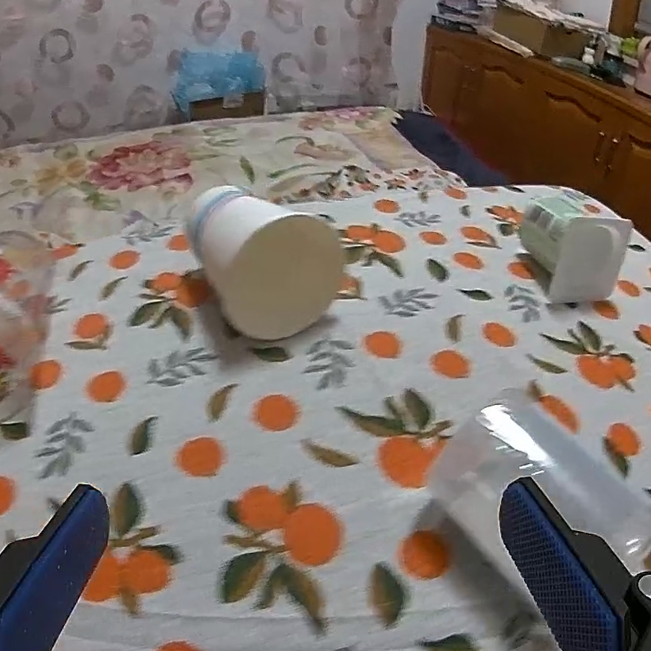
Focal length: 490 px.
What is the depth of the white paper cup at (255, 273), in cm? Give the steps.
Physical size ≈ 6.4 cm
Endpoints: (236, 328), (280, 207)
Size in the image = √((280 - 236)² + (328 - 207)²) = 129 px
Depth = focal length · physical size / size in the image = 490 · 6.4 / 129 = 24.3 cm
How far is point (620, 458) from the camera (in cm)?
20.8
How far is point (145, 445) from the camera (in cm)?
21.2
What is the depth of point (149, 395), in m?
0.23
